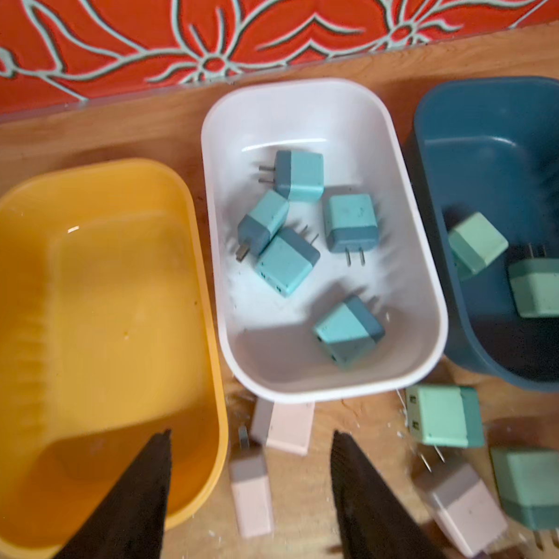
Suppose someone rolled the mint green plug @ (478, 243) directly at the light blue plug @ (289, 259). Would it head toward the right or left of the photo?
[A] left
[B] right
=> [A]
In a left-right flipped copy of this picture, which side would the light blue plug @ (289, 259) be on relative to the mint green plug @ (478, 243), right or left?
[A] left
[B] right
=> [B]
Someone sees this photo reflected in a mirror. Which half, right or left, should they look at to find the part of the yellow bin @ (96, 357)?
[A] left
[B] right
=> [B]
